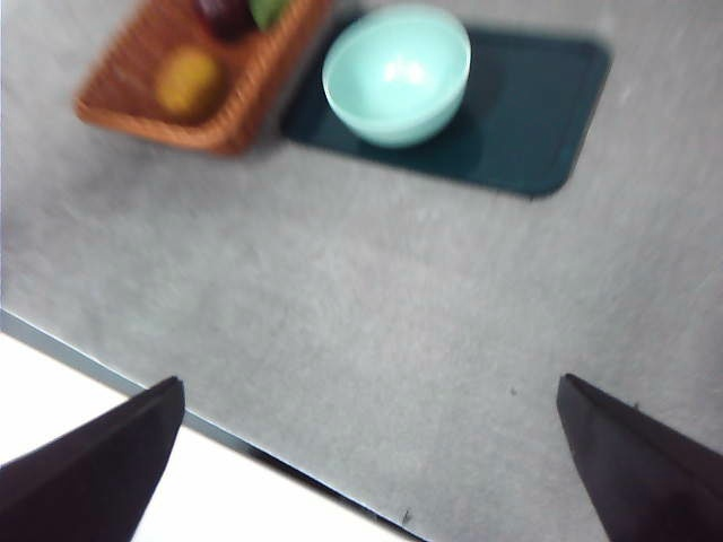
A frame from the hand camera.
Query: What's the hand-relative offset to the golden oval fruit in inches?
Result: Should be 6.6 in to the left, 2.6 in up and 15.4 in forward.
